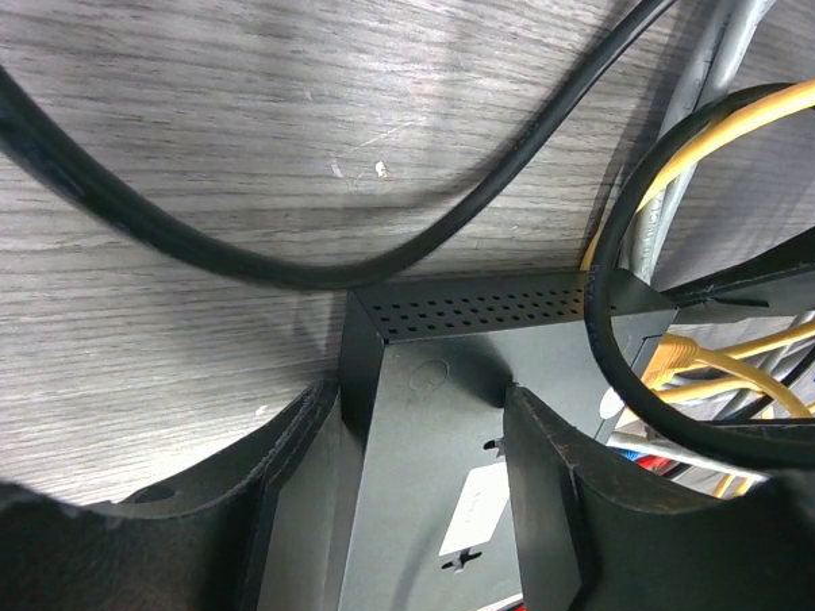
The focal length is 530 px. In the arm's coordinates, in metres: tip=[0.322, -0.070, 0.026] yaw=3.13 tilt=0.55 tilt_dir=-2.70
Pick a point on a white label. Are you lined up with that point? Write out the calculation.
White label: pixel (484, 494)
Spot straight below the gripper: (421, 392)
Offset right in the picture: about 0.018 m
Offset up in the picture: about -0.045 m
Picture right, in the arm's axes = (cos(yaw), sin(yaw)) = (cos(3.13), sin(3.13)) = (-1.000, 0.012)
Picture up, in the arm's axes = (-sin(yaw), cos(yaw)) = (-0.012, -1.000)
Move = offset right * picture right + offset up * picture up = 0.018 * (-1.000, 0.012) + (-0.045) * (-0.012, -1.000) = (-0.017, 0.045) m
Target = tip + move = (0.322, -0.070) + (-0.017, 0.045) = (0.305, -0.025) m
Length of the move = sqrt((-0.017)^2 + 0.045^2) = 0.048 m
Lined up (within 0.02 m)? 0.048 >= 0.02, so no
